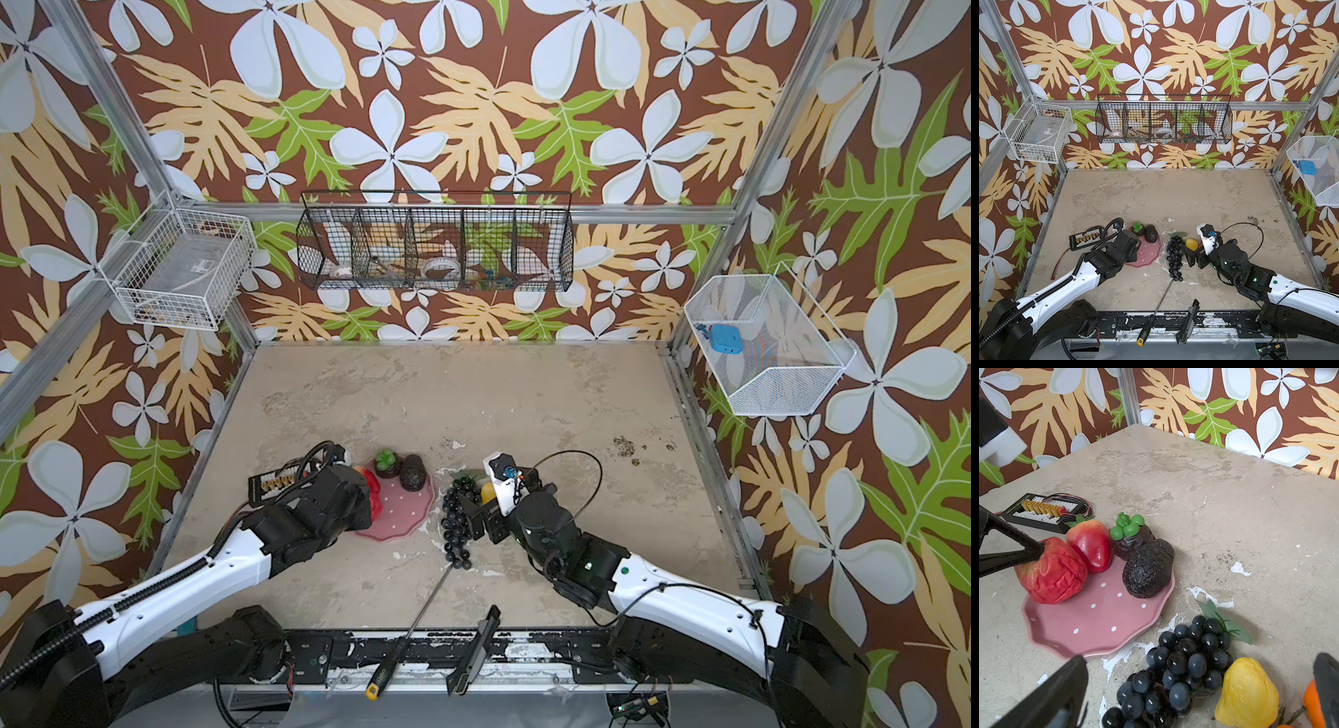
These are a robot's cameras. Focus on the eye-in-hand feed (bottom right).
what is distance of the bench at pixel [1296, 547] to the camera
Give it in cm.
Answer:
34 cm
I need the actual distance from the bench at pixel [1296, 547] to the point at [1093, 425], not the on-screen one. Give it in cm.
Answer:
68 cm
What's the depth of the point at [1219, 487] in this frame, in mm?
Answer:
473 mm
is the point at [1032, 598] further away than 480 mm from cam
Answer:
no
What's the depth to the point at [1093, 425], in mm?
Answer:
736 mm
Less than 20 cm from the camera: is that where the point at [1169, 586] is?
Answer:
no
